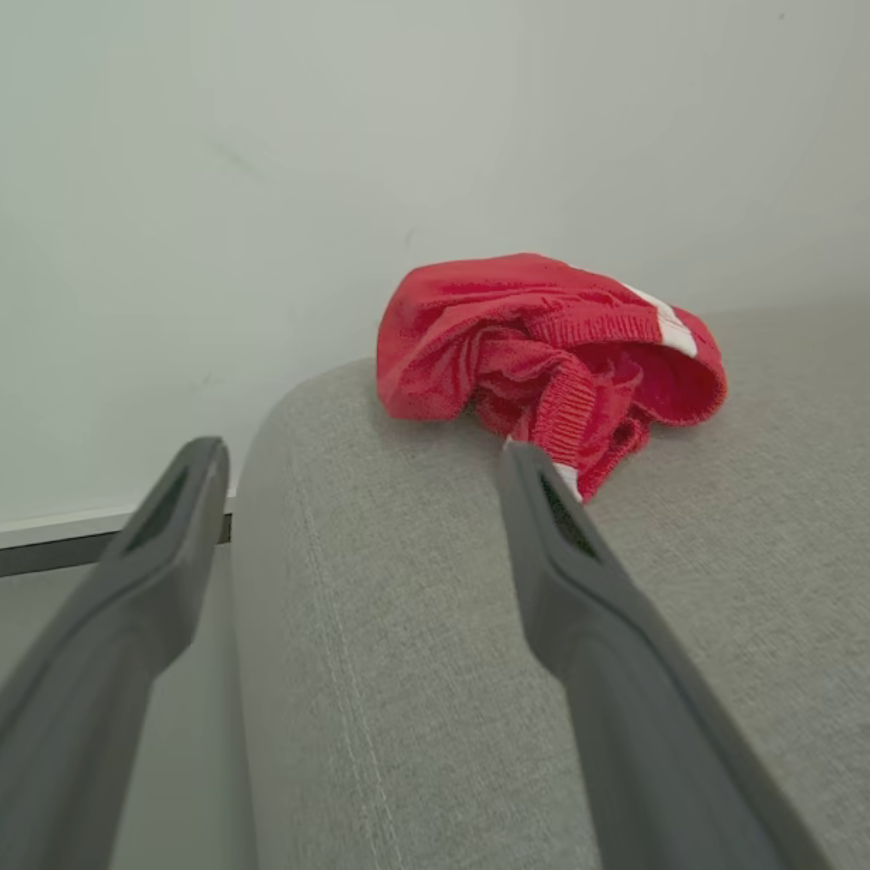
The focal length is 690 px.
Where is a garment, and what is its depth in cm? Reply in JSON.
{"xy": [524, 338], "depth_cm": 31.1}
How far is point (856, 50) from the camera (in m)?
0.67
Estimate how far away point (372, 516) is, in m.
0.34
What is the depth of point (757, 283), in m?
0.80
